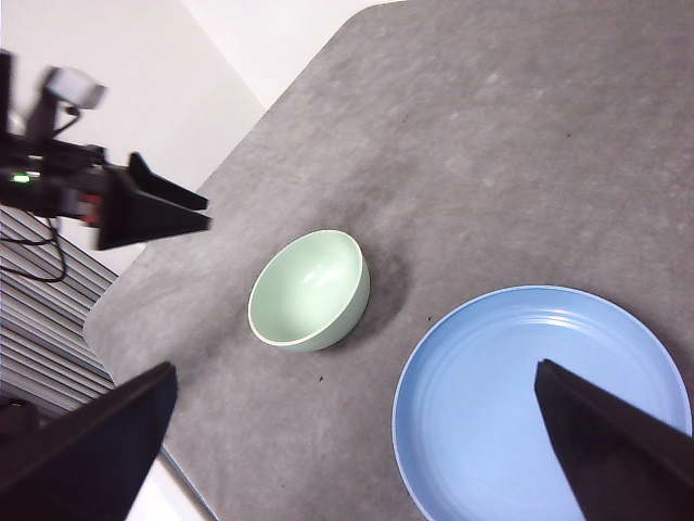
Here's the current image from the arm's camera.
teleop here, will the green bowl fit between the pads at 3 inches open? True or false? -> False
